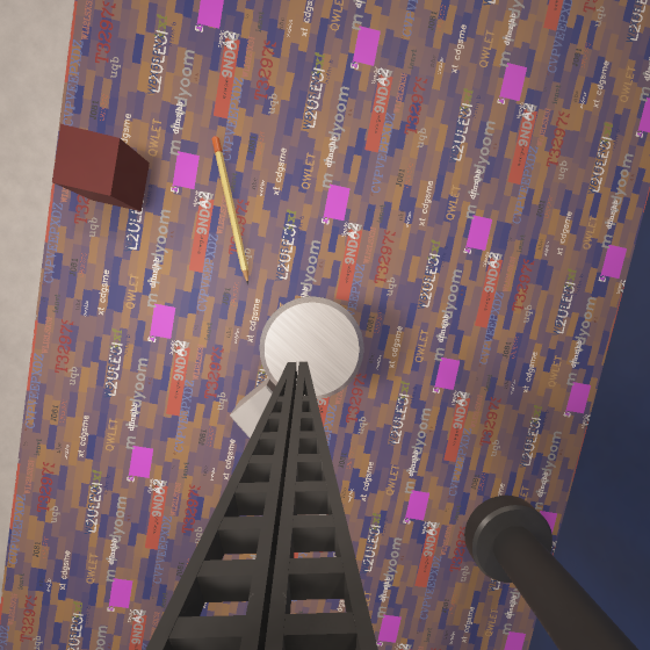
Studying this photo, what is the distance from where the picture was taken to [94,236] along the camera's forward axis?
1.014 feet

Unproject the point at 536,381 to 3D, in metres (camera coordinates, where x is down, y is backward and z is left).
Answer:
(0.062, -0.342, -0.232)

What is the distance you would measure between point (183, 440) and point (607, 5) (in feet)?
2.029

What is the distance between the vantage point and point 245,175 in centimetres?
31.1

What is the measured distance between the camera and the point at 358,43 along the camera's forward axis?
0.305 metres

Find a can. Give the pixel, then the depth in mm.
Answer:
[313, 342], 217 mm

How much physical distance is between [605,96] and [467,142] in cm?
15.0

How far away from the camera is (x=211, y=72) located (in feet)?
0.988

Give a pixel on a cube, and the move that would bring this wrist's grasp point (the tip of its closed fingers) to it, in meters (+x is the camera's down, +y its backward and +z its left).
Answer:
(100, 167), offset (-0.149, -0.134, 0.176)

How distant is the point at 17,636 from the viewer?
1.117 ft

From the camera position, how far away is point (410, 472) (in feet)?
1.131

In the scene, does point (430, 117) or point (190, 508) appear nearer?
point (430, 117)

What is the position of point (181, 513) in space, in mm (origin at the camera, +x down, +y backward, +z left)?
(204, -337, 155)

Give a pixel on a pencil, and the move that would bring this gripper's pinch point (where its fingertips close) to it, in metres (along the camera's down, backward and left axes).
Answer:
(230,207), offset (-0.133, -0.180, 0.082)

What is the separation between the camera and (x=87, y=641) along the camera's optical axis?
13.57 inches

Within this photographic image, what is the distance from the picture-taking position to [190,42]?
29.8cm

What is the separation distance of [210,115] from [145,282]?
0.176 meters

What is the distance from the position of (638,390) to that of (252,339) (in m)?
0.582

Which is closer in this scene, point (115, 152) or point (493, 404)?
point (115, 152)

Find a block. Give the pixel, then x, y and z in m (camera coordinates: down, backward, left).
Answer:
(252, 406), at (0.075, -0.286, 0.066)

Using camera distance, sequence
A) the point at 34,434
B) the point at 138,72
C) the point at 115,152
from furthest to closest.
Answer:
the point at 34,434
the point at 138,72
the point at 115,152
